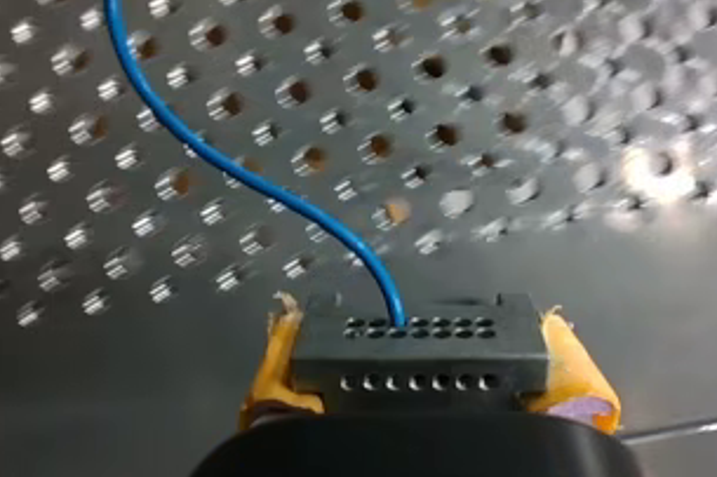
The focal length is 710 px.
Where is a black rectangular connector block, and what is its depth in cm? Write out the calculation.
Pixel: (461, 360)
Edge pixels: (292, 355), (546, 352)
Size in the image = √((546 - 292)² + (355 - 352)²) = 254 px
Real size ≈ 3.9 cm
Depth = focal length · real size / size in the image = 710 · 3.9 / 254 = 10.9 cm
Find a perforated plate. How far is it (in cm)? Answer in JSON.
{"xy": [588, 118], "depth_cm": 20.5}
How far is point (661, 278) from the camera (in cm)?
21.0
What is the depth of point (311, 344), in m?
0.112
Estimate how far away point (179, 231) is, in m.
0.207
